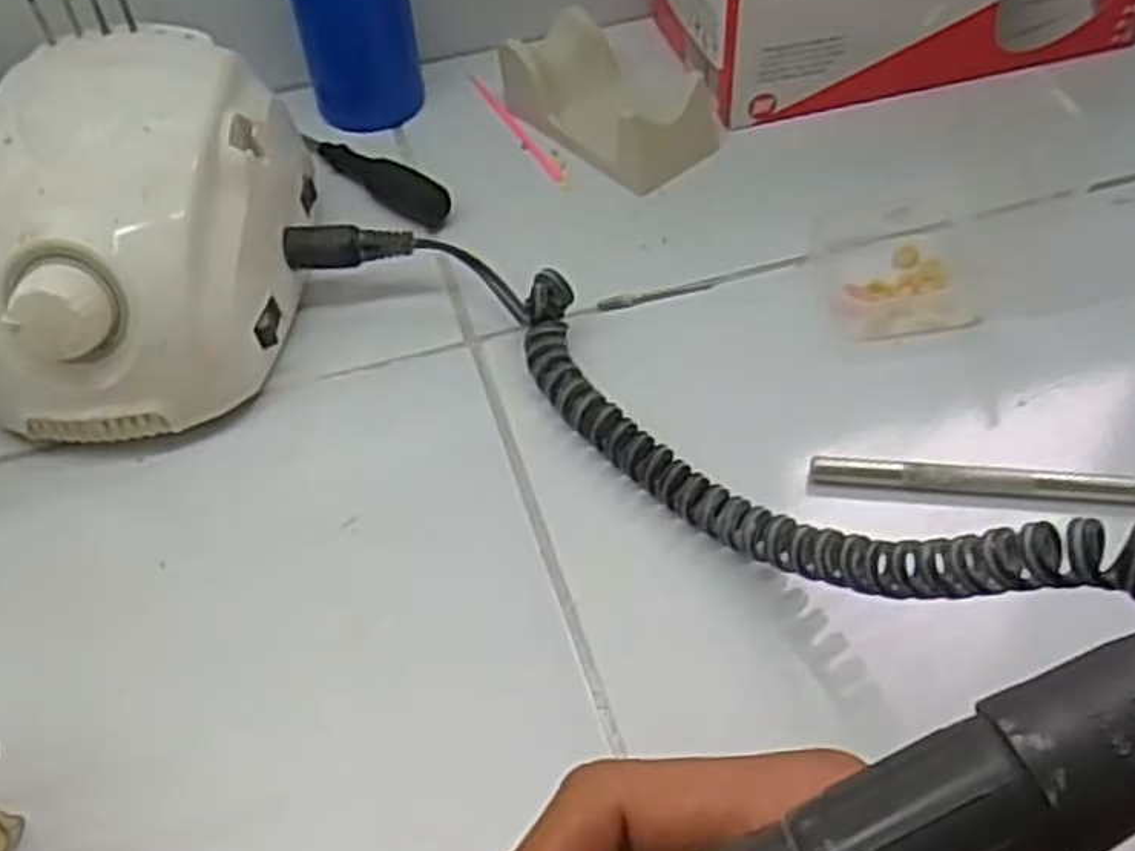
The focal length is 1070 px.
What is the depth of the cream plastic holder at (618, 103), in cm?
46.9
